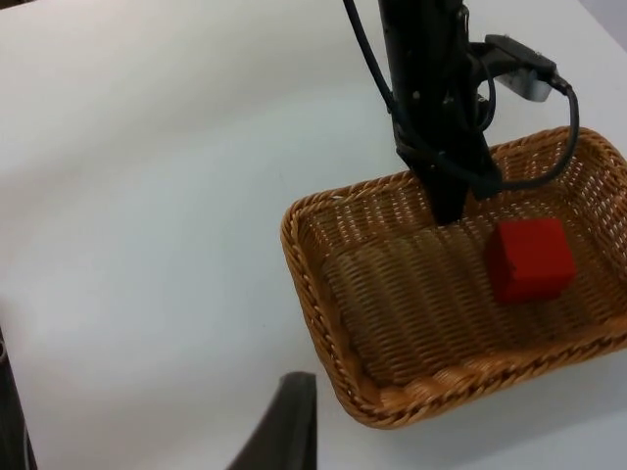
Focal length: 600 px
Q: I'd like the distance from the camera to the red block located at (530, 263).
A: Maybe 45.7 centimeters.
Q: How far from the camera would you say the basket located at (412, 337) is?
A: 48.3 centimeters from the camera.
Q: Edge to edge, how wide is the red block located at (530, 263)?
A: It's about 6.5 centimeters across.
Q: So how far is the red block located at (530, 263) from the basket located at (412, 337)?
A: The distance is about 10.7 centimeters.
